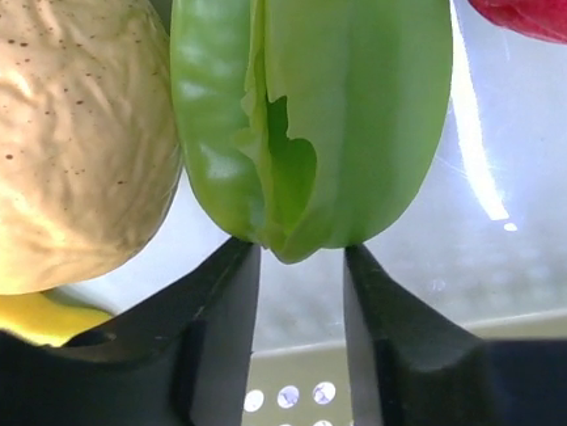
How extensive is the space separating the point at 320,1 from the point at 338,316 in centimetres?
5.4

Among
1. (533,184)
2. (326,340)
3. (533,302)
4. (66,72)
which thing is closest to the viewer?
(66,72)

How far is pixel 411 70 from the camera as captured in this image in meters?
0.10

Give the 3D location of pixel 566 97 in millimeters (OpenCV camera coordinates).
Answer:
(77, -31, 132)

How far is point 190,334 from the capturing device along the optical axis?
0.08 meters

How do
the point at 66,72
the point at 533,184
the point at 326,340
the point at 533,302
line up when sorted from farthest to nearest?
the point at 326,340, the point at 533,302, the point at 533,184, the point at 66,72

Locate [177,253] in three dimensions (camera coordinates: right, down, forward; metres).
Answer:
(-0.038, 0.015, 0.191)

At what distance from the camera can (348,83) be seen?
9.4 centimetres

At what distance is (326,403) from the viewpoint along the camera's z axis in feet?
0.66

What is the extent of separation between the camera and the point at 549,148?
0.14m

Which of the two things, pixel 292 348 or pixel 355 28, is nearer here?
pixel 355 28

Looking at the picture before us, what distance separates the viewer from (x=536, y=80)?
13.1cm

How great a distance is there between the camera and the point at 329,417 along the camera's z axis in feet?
0.65

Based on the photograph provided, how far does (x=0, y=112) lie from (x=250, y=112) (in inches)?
1.65

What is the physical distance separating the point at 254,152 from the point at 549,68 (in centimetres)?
8.3

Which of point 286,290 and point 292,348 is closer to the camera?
point 286,290

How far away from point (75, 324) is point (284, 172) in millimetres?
141

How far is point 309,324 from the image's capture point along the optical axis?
0.675 ft

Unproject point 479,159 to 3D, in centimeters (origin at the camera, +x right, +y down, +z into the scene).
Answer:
(5.9, -1.6, 14.9)

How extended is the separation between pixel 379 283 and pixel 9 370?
0.08 metres

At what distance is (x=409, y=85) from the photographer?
0.318 ft

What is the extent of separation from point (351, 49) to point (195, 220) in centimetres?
10.4

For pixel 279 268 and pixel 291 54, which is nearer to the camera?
pixel 291 54
